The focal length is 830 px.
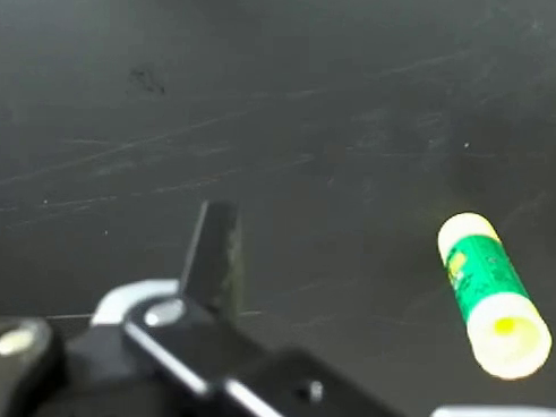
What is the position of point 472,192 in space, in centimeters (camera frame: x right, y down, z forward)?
(10.3, -0.9, 43.5)

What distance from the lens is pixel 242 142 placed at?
1.419 ft

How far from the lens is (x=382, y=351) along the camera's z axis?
0.47 metres

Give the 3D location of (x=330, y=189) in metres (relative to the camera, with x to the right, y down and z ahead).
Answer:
(0.028, -0.010, 0.439)

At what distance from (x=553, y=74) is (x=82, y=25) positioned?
0.24 m

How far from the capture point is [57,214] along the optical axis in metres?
0.45

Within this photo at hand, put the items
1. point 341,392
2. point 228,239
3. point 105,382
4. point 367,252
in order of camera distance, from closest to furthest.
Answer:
1. point 341,392
2. point 105,382
3. point 228,239
4. point 367,252

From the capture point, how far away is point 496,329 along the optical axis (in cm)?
35.2

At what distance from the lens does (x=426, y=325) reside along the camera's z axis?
1.522 ft

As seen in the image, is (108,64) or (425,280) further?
(425,280)

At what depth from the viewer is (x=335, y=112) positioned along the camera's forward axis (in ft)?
1.39

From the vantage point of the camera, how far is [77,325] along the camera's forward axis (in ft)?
1.56

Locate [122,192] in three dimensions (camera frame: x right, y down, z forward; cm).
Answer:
(-8.2, -0.9, 44.6)

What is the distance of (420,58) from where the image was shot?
41.2 cm

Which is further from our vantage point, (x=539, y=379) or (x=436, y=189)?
(x=539, y=379)

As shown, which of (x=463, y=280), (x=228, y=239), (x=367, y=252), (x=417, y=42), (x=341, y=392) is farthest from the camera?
(x=367, y=252)

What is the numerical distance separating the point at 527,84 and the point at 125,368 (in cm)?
34.4

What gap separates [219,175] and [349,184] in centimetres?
6.9

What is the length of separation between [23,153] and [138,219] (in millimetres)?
69

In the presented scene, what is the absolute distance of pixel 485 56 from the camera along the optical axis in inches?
16.15

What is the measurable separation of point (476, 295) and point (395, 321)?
111mm

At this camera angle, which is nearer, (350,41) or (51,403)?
(51,403)
